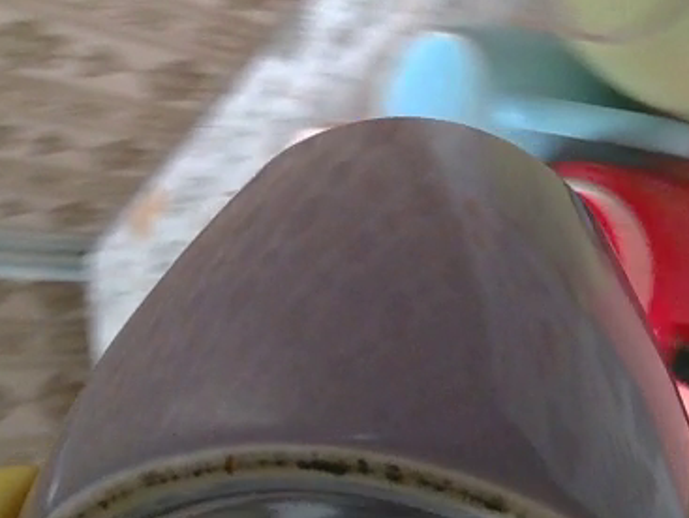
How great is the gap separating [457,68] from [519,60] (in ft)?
0.079

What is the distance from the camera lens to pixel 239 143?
62.2 cm

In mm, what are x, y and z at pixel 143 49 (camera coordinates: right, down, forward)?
(-175, -183, 632)

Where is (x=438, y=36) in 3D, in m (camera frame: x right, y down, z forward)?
(0.038, -0.090, 0.290)

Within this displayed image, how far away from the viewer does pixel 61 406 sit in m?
0.875

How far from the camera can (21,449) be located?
831 mm

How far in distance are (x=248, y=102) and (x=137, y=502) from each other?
572 millimetres

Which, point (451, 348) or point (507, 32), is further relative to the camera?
point (507, 32)

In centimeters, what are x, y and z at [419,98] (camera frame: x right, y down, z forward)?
(3.1, -6.6, 29.9)

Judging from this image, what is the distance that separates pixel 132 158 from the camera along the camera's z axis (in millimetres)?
792

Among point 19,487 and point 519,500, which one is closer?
point 519,500

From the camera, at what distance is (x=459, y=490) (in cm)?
6.3

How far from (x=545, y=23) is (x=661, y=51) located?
16.0 cm

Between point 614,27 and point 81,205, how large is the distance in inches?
29.31

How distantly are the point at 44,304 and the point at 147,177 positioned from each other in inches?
10.23

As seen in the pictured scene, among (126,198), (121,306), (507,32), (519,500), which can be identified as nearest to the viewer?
(519,500)

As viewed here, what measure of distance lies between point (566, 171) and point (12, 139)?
61.4 centimetres

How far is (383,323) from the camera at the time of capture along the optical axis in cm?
7.4

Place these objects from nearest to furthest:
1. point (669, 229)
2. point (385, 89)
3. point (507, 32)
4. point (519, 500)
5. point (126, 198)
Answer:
point (519, 500) → point (669, 229) → point (507, 32) → point (385, 89) → point (126, 198)

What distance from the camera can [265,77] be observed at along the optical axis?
596 mm

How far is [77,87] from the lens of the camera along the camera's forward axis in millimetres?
661

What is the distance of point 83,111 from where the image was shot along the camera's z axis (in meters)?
0.695

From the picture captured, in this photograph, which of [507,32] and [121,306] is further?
[121,306]
